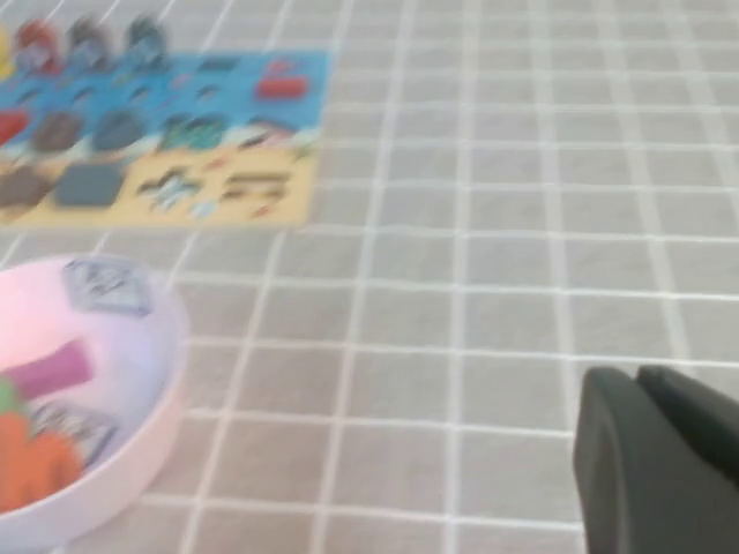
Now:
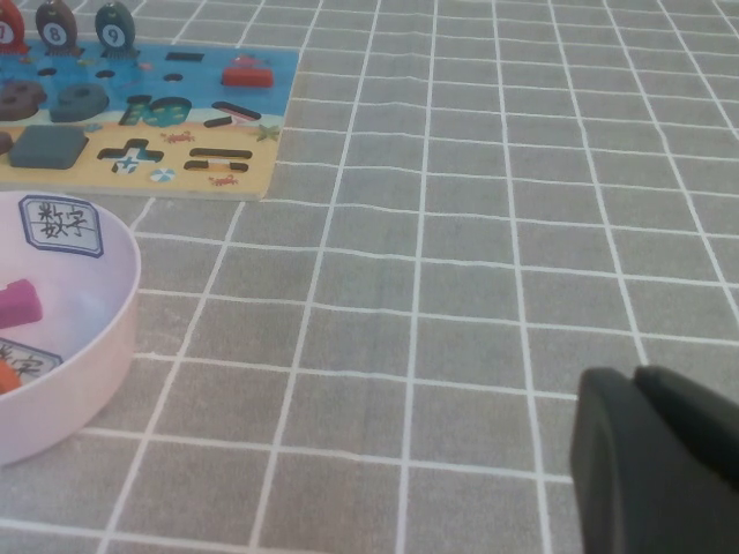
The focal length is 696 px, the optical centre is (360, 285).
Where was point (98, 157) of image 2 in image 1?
[139, 191]
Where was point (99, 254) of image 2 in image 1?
[144, 314]
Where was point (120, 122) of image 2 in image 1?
[158, 148]
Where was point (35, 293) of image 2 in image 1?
[88, 353]
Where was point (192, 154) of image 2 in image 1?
[231, 179]
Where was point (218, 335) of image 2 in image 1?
[264, 384]
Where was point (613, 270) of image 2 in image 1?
[660, 289]
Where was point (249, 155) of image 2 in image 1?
[287, 177]
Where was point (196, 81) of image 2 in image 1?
[232, 93]
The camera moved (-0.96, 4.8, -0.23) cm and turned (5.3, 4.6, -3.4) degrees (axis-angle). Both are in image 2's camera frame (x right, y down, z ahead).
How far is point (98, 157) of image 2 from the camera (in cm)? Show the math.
Same point in image 1: (139, 191)
Lens distortion: small
Corrected for the turn = (139, 191) rotated by (-5.3, -4.6, 3.4) degrees = (82, 239)
Shift in y = 239 - 157 = 82 px
Pixels from centre = 239 - 285 = -46 px
Depth = (focal length * move down - pixels from centre * move ahead) / shift = (696 * 4.8 - (-46) * (-0.23)) / 82 = (3340.8 - 10.58) / 82 = 3330.22 / 82 = 40.6 cm
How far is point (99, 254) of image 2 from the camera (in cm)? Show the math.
Same point in image 1: (144, 314)
Lens distortion: small
Corrected for the turn = (144, 314) rotated by (-5.3, -4.6, 3.4) degrees = (76, 366)
Shift in y = 366 - 254 = 112 px
Pixels from centre = 366 - 285 = 81 px
Depth = (focal length * move down - pixels from centre * move ahead) / shift = (696 * 4.8 - 81 * (-0.23)) / 112 = (3340.8 - (-18.63)) / 112 = 3359.43 / 112 = 30.0 cm
